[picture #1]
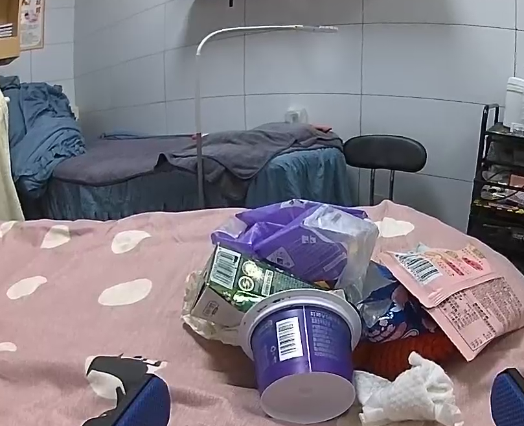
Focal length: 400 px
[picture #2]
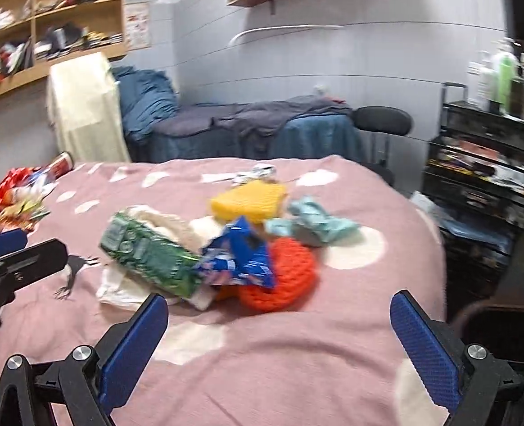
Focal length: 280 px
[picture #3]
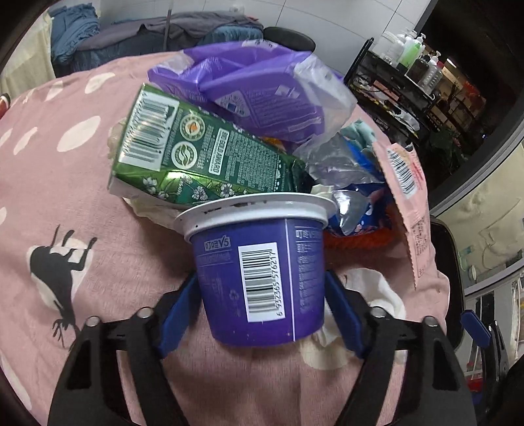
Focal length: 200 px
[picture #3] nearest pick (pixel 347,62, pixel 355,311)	pixel 355,311
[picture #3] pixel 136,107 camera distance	65 mm
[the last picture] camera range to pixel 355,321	67 mm
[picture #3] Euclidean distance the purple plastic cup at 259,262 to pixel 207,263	24 mm
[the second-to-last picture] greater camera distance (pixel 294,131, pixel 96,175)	pixel 294,131
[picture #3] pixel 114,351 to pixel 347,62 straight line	1400 mm
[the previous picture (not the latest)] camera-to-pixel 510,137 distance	509 mm
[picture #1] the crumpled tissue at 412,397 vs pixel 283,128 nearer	the crumpled tissue at 412,397
